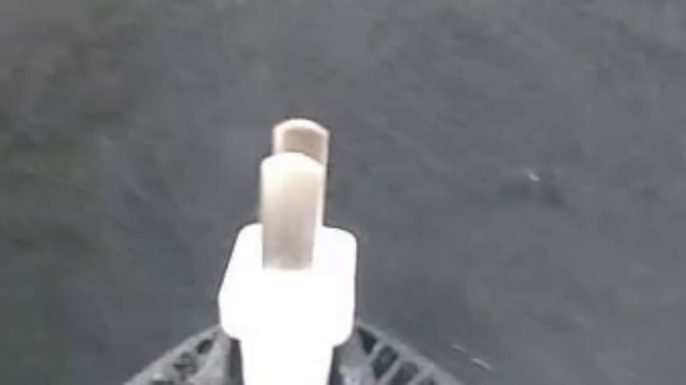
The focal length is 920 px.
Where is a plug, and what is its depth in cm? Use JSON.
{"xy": [294, 263], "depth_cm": 10.6}
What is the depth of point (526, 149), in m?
0.180
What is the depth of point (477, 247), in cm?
17.4
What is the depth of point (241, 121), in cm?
16.8
